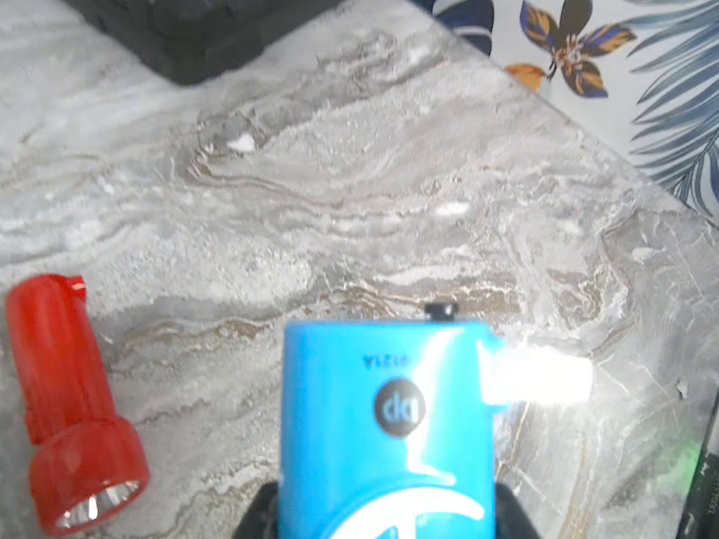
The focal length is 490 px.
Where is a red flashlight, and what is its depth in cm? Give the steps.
Location: (91, 463)
Edges: (32, 277), (101, 520)
Size in the image = √((101 − 32)² + (520 − 277)²) = 253 px
Physical size ≈ 12.0 cm
Depth = focal length × physical size / size in the image = 490 × 12.0 / 253 = 23.2 cm
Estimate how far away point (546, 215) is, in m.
0.433
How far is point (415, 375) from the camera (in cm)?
7.3
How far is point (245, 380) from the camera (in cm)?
29.1
